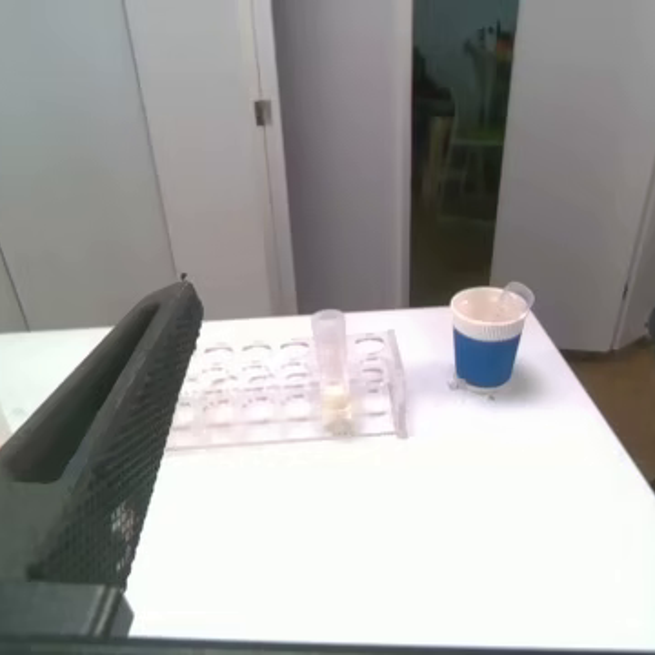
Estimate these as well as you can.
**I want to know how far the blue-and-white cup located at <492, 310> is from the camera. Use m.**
0.606 m

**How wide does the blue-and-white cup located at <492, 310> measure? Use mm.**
64 mm

